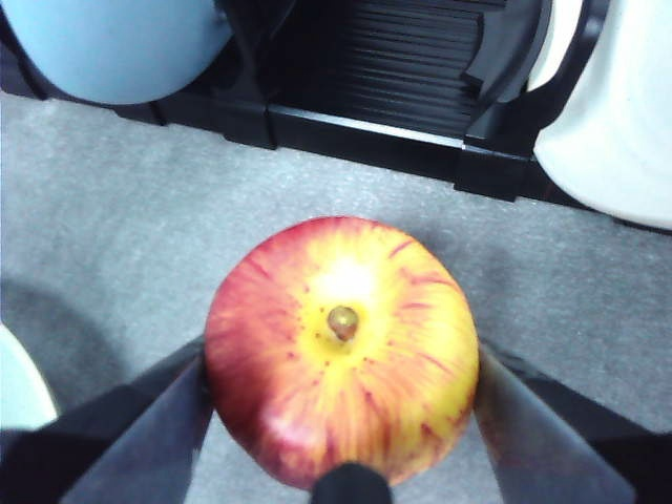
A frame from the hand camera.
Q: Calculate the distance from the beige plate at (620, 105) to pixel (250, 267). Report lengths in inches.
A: Roughly 4.6 in.
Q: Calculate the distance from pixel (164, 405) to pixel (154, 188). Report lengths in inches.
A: Roughly 5.2 in.
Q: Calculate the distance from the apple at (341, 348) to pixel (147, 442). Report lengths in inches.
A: Roughly 1.6 in.
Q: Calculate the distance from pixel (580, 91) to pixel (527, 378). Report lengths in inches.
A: Roughly 3.8 in.
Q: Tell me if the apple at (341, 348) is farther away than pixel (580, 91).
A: No.
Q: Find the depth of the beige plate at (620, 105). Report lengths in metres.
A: I'd say 0.140 m.
